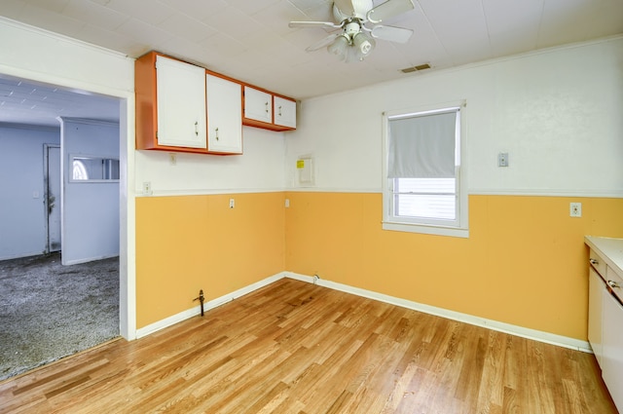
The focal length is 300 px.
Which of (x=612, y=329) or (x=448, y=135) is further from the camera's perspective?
(x=448, y=135)

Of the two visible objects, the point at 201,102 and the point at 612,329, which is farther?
the point at 201,102

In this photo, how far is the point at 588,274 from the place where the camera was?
97.6 inches

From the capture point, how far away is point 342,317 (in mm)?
3162

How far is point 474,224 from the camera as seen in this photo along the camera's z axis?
293 centimetres

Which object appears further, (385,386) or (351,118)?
(351,118)

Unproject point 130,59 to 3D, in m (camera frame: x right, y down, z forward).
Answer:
(-1.60, -1.30, 2.67)

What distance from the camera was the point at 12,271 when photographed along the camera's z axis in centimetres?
472

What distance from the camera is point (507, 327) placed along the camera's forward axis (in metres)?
2.79

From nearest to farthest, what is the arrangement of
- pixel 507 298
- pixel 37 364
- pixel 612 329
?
pixel 612 329 < pixel 37 364 < pixel 507 298

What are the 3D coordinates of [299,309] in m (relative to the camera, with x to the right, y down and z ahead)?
(-0.14, 1.14, 3.35)

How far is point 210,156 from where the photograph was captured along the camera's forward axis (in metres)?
3.37

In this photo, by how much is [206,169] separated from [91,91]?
3.98 ft

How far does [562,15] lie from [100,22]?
3155 mm

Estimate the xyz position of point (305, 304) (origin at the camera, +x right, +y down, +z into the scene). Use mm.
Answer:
(-73, 1123, 3477)

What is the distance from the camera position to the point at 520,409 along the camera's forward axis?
1.89 meters

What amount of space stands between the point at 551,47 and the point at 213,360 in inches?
149

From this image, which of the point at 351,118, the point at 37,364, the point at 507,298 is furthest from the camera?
the point at 351,118

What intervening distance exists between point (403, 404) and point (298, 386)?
71 centimetres

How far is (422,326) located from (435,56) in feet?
8.27

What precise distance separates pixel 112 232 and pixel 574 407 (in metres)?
6.53

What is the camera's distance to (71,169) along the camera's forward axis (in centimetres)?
520

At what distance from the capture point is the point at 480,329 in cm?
286
